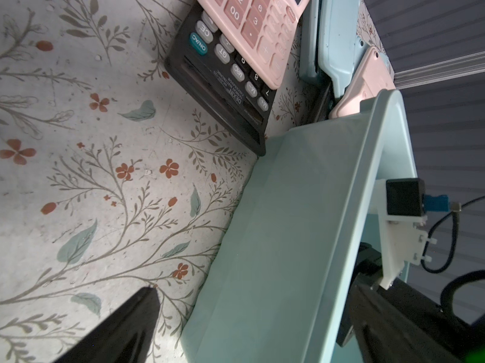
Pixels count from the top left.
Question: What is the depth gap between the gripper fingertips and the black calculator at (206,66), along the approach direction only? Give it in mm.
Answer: About 138mm

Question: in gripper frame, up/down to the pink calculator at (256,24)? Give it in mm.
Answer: 127mm up

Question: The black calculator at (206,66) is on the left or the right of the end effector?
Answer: Left

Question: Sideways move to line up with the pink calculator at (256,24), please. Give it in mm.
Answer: 6mm to the right

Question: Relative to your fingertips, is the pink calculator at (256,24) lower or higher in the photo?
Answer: Higher

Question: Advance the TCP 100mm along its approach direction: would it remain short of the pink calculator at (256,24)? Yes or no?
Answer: Yes

